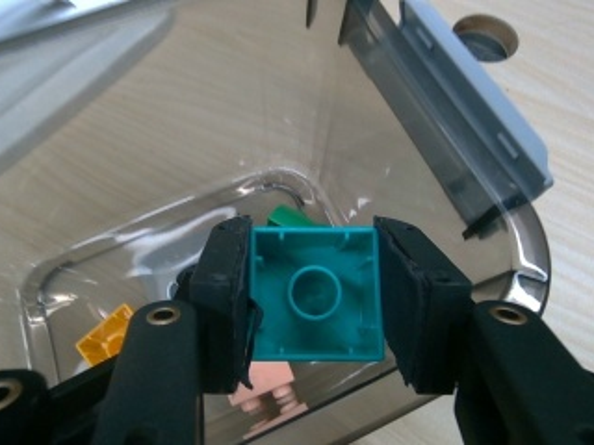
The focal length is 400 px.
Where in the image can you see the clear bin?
(526, 254)

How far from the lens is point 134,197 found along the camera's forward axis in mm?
259

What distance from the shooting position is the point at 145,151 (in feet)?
0.72

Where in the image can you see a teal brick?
(312, 295)

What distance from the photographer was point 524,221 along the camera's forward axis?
116 millimetres

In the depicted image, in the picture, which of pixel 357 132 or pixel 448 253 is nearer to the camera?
pixel 448 253

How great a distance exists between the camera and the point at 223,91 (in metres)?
0.20

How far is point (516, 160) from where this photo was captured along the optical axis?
5.15 inches

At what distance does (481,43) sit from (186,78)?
251mm

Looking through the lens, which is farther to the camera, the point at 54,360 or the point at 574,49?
the point at 574,49

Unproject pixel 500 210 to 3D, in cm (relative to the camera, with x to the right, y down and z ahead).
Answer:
(5.8, -0.3, 11.8)

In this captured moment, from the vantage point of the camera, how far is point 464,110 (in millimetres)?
136

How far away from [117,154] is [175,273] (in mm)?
77

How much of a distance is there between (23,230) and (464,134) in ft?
0.82

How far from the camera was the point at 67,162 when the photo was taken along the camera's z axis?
0.20m

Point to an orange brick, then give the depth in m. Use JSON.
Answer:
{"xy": [106, 338], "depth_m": 0.204}

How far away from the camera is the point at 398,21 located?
0.16 metres

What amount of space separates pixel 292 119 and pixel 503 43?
206 mm

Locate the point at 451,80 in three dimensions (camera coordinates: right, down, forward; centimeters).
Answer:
(5.4, -5.0, 14.5)

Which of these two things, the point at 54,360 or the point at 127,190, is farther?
the point at 127,190
